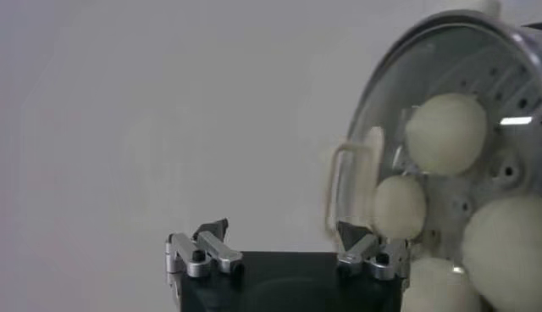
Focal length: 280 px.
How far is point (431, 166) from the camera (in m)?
0.261
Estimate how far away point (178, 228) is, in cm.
52.8
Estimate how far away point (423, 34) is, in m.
0.236
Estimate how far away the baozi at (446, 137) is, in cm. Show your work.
Physical size ≈ 7.5 cm
Edges: (446, 94), (446, 175)
Size in the image = 175 - 94 = 81 px
Distance = focal length × physical size / size in the image = 280 × 7.5 / 81 = 25.9 cm
